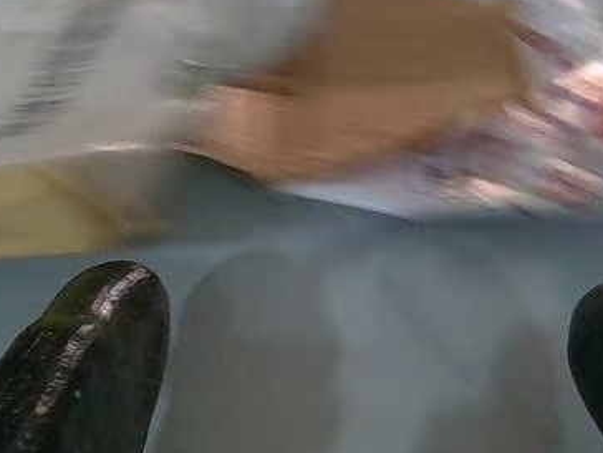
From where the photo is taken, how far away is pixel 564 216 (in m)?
0.13

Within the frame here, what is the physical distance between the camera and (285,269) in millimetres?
131

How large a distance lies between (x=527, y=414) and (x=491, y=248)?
1.40 inches

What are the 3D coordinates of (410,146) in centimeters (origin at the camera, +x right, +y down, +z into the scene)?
(2.1, -1.6, 13.2)

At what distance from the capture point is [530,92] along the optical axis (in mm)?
141

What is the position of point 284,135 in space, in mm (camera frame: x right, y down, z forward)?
(-3, -18, 135)

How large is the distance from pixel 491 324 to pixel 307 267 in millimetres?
36

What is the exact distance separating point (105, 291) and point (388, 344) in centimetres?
5.2

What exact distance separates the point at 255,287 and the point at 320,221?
0.02 metres

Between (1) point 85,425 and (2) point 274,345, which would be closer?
(1) point 85,425

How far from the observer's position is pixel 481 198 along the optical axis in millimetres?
127

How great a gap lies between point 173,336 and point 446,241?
2.24 inches

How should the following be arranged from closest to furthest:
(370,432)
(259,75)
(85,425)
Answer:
(85,425) < (370,432) < (259,75)

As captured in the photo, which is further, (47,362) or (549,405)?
(549,405)

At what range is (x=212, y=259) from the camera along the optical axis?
0.13m

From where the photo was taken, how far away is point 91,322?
0.08m

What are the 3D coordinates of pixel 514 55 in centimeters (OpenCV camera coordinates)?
(4.8, -3.9, 15.2)

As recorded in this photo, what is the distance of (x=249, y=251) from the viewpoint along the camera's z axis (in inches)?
5.24

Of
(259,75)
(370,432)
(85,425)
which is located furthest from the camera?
(259,75)

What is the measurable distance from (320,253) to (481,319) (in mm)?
34

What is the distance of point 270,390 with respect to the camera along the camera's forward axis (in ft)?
0.37

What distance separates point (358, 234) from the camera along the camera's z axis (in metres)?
0.14

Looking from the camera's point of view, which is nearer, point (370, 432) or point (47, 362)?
point (47, 362)
